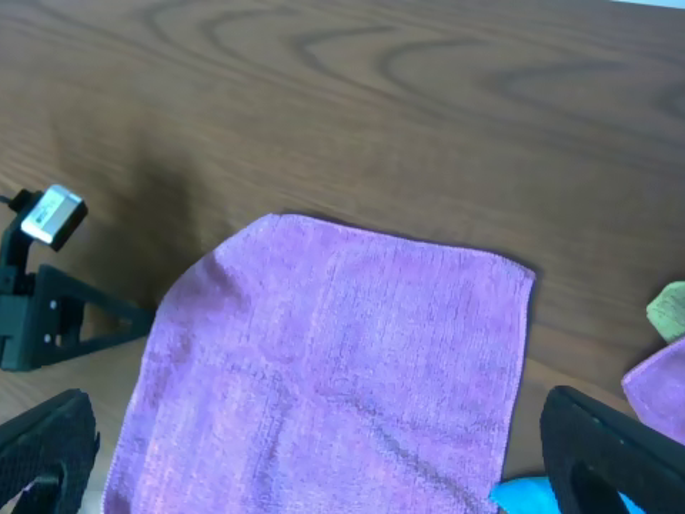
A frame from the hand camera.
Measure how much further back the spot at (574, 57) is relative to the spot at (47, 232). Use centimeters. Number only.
10

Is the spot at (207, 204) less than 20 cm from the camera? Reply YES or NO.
NO.

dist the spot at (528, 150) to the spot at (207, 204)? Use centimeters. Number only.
29

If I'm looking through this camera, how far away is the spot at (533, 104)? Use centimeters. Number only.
41

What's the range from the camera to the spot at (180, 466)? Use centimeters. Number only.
37

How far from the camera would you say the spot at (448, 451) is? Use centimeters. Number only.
34

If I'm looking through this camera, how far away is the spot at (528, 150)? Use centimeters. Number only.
40

